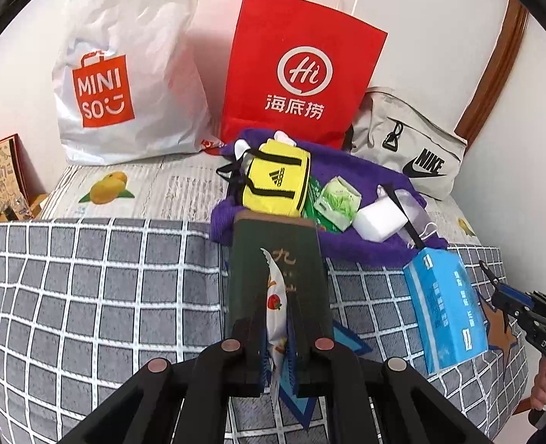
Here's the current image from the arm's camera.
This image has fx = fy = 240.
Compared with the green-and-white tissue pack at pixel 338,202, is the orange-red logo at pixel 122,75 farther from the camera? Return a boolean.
false
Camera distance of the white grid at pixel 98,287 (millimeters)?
180 mm
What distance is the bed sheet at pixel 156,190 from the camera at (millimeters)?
286 mm
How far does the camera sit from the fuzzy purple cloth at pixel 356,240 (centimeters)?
25.8 cm
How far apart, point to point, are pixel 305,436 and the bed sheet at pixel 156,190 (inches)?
12.9 in
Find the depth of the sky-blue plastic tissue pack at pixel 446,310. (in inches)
7.9 in
